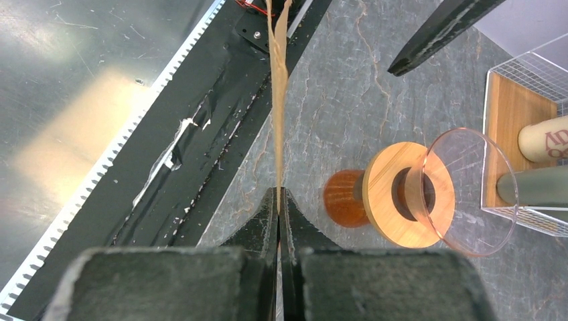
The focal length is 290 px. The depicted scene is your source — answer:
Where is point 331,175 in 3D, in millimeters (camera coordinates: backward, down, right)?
(-453, 23, 77)

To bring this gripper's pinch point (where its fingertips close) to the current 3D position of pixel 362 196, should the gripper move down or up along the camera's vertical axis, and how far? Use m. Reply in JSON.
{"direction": "down", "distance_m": 0.025}

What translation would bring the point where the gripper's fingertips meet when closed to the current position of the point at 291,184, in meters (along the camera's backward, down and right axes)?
(-0.282, 0.017, 0.014)

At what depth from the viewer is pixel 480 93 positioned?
1.928ft

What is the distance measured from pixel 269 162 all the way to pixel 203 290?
0.397 m

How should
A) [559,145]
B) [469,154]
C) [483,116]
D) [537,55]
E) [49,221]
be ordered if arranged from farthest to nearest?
[537,55], [483,116], [559,145], [49,221], [469,154]

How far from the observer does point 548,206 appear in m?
0.456

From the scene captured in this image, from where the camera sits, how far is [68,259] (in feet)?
1.082

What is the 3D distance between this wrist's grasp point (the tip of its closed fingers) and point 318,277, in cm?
11.8

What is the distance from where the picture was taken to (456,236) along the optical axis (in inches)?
11.69

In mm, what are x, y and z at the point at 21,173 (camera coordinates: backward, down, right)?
(-332, 14, -304)

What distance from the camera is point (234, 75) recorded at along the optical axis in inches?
16.96

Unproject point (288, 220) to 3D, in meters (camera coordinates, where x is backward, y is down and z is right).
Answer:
(-0.101, 0.021, 0.002)

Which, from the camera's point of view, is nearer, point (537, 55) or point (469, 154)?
point (469, 154)

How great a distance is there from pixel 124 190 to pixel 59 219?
7.6 cm

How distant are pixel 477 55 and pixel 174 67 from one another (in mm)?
605

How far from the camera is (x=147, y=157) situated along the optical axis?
374mm

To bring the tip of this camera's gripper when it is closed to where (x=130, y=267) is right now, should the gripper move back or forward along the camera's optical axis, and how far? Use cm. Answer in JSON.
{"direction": "back", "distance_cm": 11.7}

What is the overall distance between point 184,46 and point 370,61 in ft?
1.035

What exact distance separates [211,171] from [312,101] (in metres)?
0.195

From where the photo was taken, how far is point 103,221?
347mm

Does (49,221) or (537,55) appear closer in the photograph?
(49,221)

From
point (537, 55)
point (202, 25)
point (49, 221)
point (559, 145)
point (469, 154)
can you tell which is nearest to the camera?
point (469, 154)

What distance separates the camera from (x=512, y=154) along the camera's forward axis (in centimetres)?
56.6

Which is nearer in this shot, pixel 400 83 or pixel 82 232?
pixel 82 232

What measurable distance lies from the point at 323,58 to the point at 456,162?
274 millimetres

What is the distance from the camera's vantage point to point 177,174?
1.259 ft
